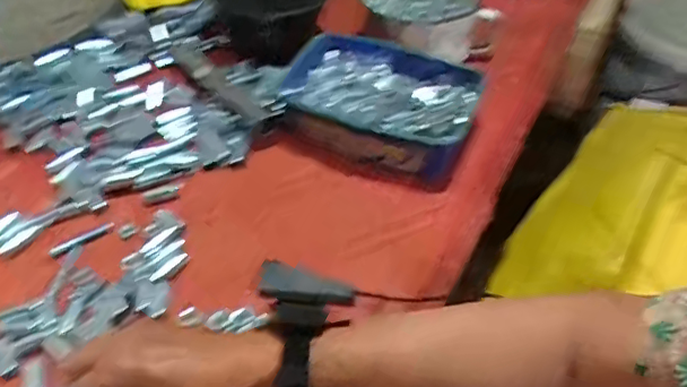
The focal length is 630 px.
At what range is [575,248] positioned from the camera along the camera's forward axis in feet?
3.476

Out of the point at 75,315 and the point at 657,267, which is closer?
the point at 75,315

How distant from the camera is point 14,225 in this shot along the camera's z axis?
0.595 meters

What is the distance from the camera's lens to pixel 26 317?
52.9 centimetres

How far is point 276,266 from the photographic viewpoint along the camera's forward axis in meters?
0.449

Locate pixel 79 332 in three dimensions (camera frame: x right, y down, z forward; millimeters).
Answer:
(-218, 114, 521)

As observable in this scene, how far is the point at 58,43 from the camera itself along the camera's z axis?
773 mm

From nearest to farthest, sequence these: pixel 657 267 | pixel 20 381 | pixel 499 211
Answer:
pixel 20 381 → pixel 657 267 → pixel 499 211

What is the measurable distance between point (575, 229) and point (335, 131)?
1.795 feet

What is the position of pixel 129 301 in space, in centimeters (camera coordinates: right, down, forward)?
(-18.5, 9.3, 54.5)

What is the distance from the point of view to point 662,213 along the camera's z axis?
90.8cm

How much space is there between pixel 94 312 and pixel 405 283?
10.84 inches

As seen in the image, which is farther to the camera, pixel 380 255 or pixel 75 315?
pixel 380 255

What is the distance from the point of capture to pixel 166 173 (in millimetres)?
645

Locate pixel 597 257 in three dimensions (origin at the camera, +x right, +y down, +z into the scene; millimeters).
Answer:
(429, 108, 1068)

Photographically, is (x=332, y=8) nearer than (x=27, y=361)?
No

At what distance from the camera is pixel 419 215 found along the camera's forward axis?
0.638 m

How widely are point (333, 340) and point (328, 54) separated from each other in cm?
37.1

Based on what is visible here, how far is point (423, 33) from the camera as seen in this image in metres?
0.752

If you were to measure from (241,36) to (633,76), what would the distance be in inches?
28.32

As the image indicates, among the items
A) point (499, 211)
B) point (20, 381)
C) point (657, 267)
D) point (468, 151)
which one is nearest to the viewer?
point (20, 381)

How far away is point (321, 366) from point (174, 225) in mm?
229

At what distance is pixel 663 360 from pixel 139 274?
1.384 feet
